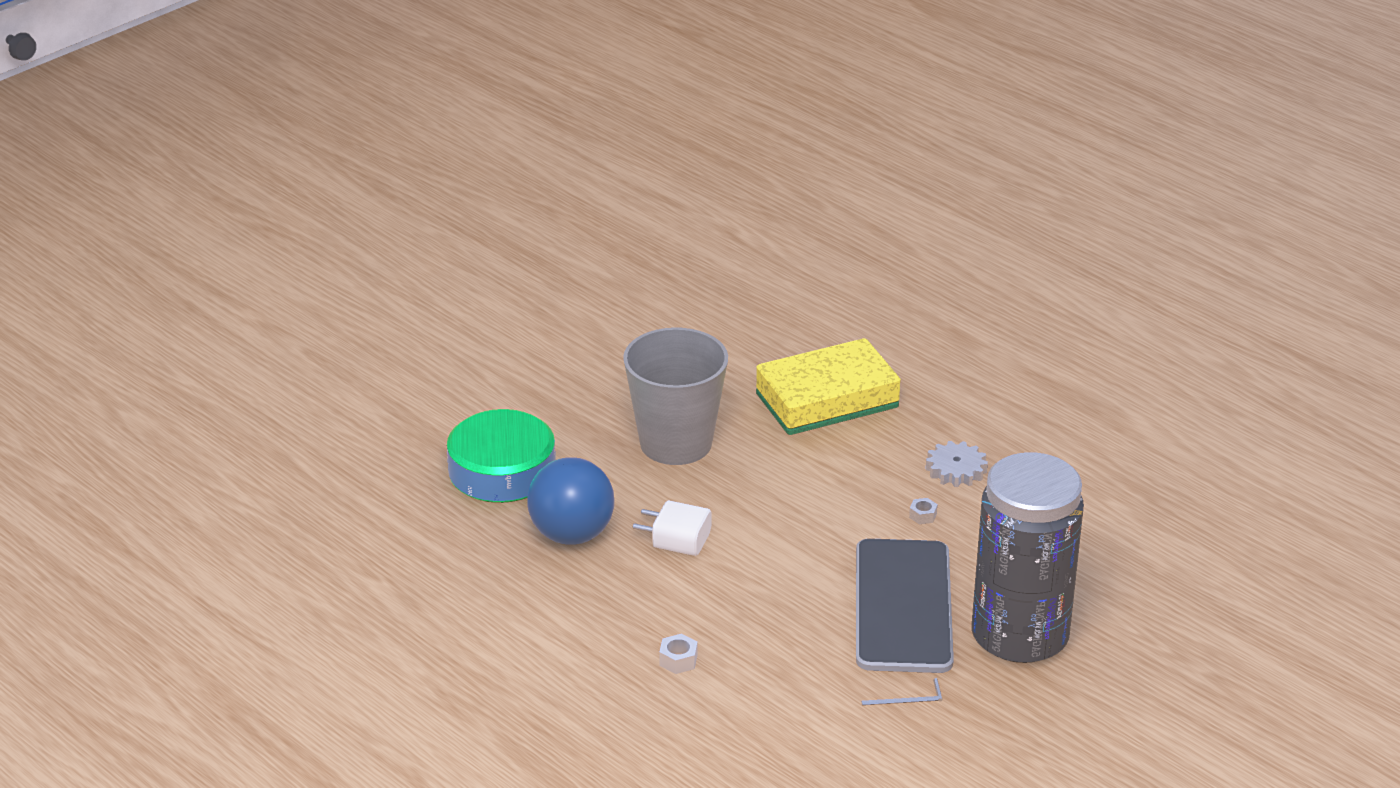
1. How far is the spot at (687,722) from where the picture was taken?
1.91 m or so.
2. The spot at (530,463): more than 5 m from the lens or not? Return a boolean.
False
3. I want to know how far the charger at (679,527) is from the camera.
Roughly 2.05 m from the viewpoint.
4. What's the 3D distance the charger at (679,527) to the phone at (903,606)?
Around 0.18 m, point to point.
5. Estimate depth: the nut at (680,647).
Roughly 1.97 m.
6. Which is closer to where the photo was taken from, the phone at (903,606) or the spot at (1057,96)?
Closer: the phone at (903,606)
